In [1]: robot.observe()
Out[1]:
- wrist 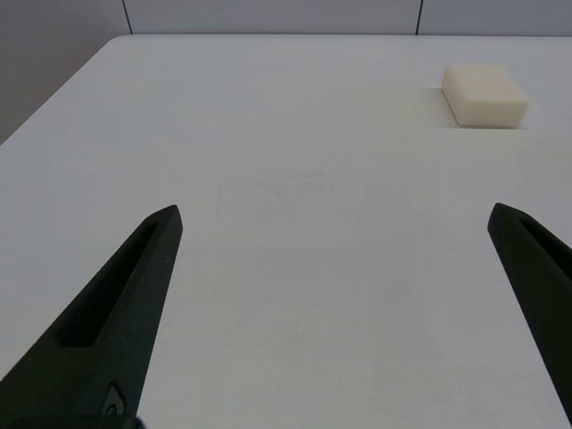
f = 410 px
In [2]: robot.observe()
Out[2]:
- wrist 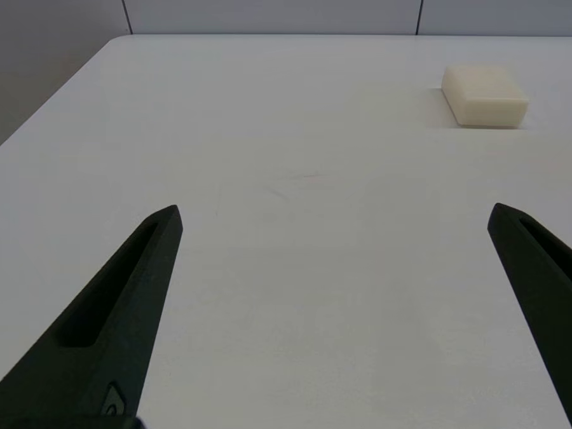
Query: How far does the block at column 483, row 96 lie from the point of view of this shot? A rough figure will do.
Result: 37 cm
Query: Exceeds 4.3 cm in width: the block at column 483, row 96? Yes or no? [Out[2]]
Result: yes
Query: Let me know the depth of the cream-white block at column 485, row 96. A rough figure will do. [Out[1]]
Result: 37 cm
